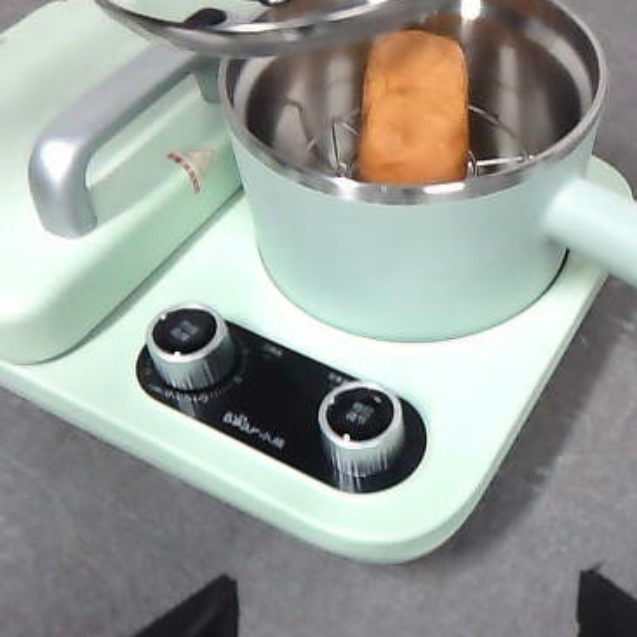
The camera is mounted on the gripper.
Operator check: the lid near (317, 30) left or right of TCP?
left
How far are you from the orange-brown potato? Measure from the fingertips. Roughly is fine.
0.26 m
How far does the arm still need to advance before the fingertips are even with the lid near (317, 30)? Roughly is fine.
0.22 m
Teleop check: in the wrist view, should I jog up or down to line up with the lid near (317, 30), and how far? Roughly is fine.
up 0.10 m
